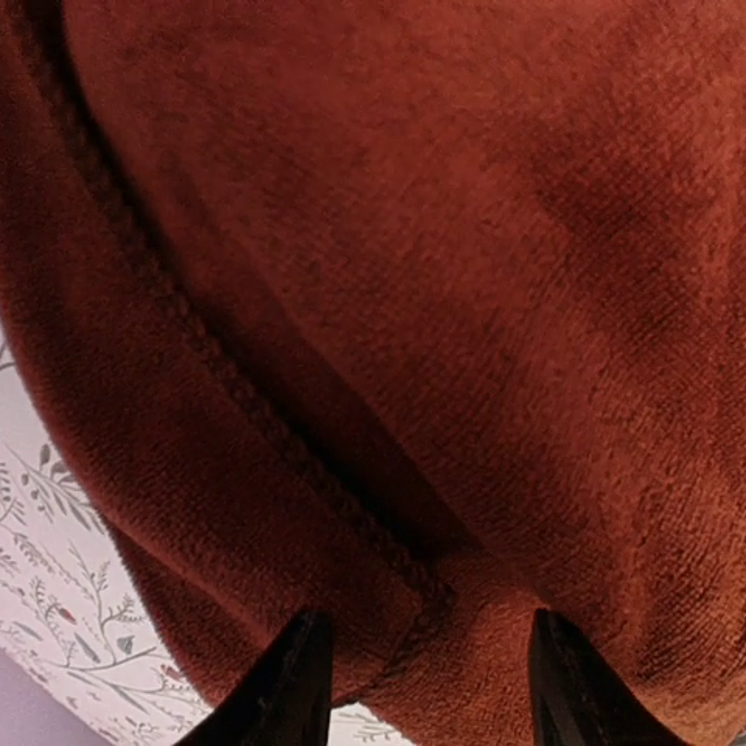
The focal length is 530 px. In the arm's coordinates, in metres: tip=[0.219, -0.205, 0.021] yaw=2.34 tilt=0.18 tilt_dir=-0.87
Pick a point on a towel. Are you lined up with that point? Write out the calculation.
Towel: at (449, 311)
Where the gripper would land: (436, 610)
Gap right in the image ≈ 0.000 m
Gap up in the image ≈ 0.059 m
Image right, in the arm's axes = (cos(yaw), sin(yaw)) = (cos(2.34), sin(2.34)) = (-0.696, 0.718)
Image up, in the arm's axes = (-sin(yaw), cos(yaw)) = (-0.718, -0.696)
Move = gap right · image right + gap up · image up = 0.000 · (-0.696, 0.718) + 0.059 · (-0.718, -0.696) = (-0.042, -0.041) m
Target = tip + move = (0.219, -0.205) + (-0.042, -0.041) = (0.177, -0.246) m
Length of the move = √((-0.042)² + (-0.041)²) = 0.059 m
Lined up (within 0.02 m)? 0.059 ≥ 0.02, so no
